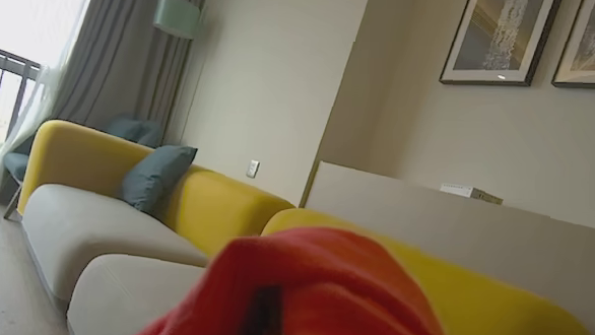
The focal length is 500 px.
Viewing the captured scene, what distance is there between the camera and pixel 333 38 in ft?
6.86

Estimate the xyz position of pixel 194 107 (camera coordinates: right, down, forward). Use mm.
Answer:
(-616, -359, 3033)

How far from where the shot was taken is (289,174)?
2.09 metres

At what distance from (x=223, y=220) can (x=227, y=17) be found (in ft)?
5.03

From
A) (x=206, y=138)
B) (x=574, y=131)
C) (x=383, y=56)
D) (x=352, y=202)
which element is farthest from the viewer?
(x=206, y=138)

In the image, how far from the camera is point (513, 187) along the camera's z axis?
152.0 centimetres

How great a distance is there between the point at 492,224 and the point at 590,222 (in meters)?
0.26

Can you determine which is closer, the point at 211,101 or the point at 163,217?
the point at 163,217

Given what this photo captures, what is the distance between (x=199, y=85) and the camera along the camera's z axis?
3.06m

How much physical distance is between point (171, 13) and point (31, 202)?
4.608 ft

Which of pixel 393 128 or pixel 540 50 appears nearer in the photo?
pixel 540 50

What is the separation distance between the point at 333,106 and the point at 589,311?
1179mm

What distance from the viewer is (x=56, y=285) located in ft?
4.99

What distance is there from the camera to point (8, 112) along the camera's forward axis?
297.9 cm

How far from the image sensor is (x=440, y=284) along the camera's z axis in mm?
1109

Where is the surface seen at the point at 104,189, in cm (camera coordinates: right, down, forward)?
(-95.0, 10.8, 244.7)

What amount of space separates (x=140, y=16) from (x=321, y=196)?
1.90m

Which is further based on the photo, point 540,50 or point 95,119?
point 95,119

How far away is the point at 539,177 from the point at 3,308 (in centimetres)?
171.4

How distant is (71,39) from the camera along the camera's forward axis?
9.700ft

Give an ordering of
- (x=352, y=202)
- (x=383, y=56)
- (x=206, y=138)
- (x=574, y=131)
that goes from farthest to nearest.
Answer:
(x=206, y=138) → (x=383, y=56) → (x=352, y=202) → (x=574, y=131)

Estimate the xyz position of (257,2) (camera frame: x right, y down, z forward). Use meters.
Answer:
(-0.210, -0.866, 2.712)

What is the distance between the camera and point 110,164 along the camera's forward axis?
2.45 m
